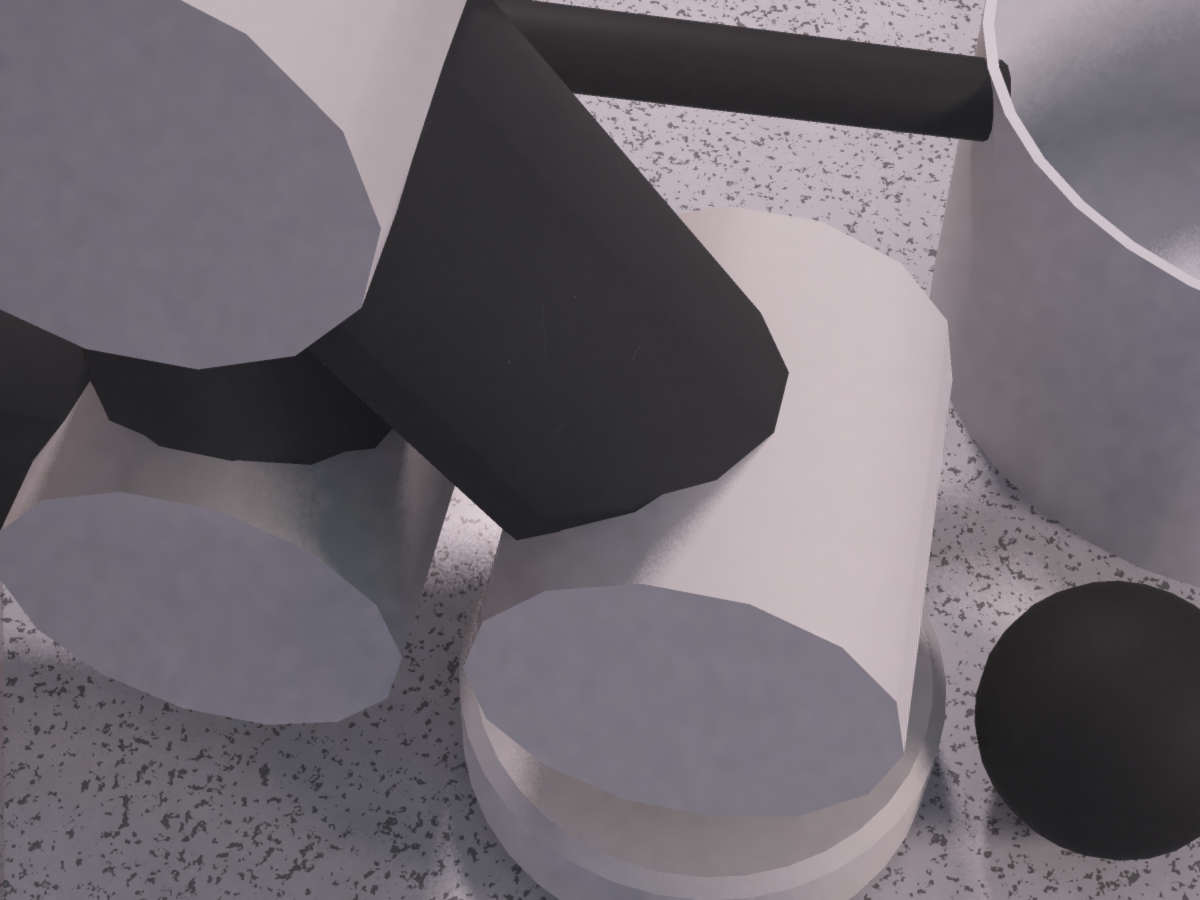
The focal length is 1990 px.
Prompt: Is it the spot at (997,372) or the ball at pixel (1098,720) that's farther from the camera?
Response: spot at (997,372)

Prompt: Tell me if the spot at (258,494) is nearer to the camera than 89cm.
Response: Yes.

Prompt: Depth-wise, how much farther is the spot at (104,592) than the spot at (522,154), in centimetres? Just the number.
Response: 9.3

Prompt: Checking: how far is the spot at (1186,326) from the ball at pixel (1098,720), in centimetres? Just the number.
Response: 10.0

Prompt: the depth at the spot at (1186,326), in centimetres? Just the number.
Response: 48.7

